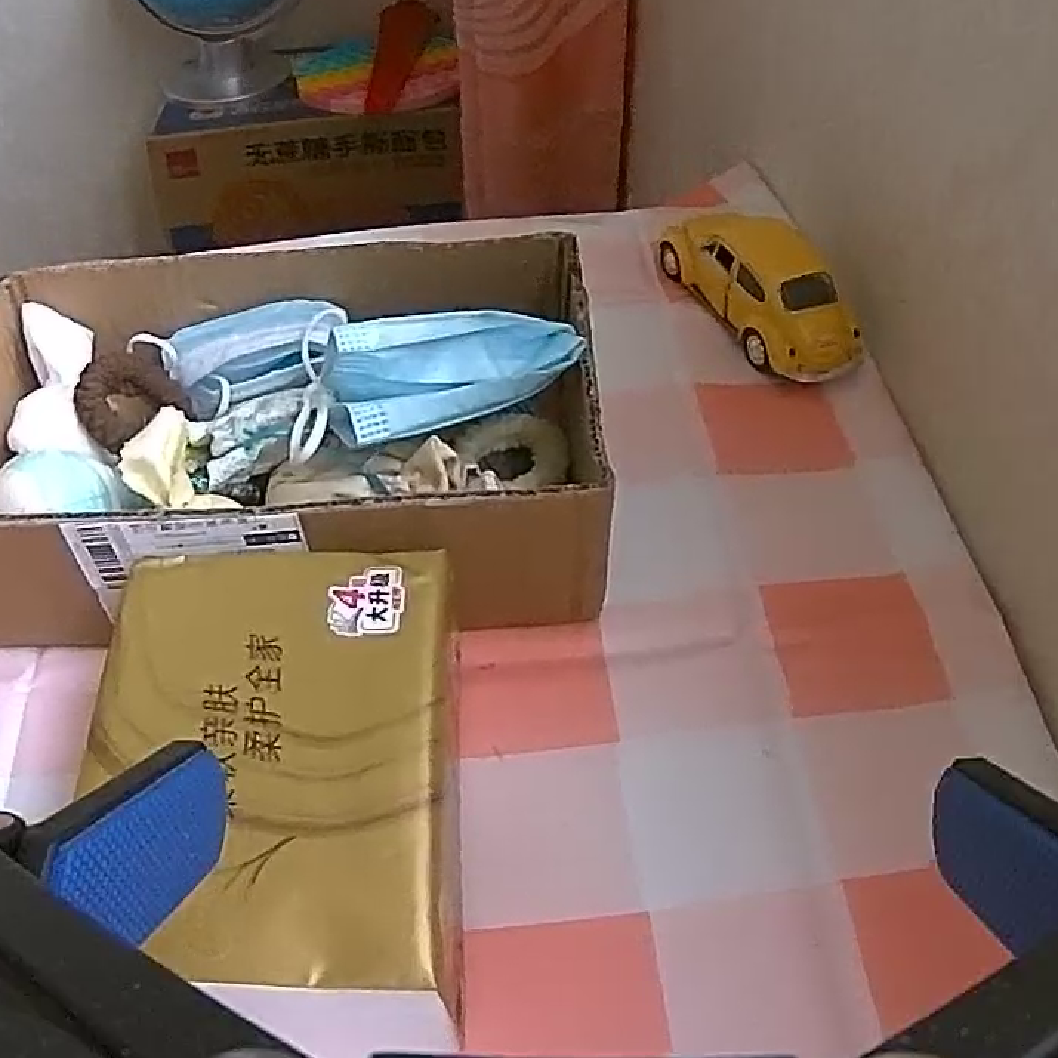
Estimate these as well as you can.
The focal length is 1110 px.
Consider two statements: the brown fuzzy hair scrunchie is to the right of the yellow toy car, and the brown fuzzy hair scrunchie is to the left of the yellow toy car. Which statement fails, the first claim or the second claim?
The first claim.

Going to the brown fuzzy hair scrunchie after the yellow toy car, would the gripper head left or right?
Left.

